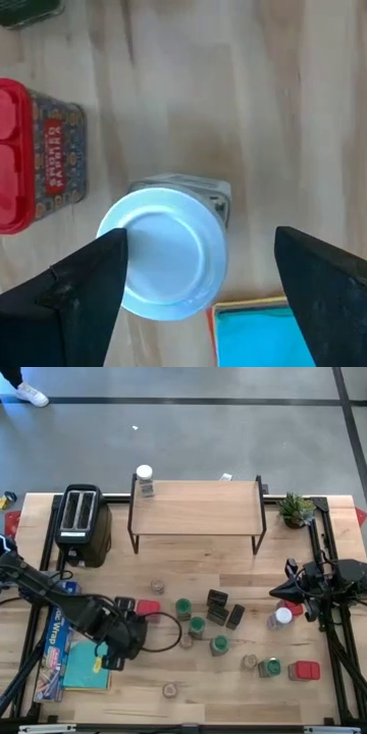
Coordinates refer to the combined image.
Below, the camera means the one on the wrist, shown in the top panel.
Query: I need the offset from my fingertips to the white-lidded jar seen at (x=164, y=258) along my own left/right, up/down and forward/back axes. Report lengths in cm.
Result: left 1; down 0; back 0
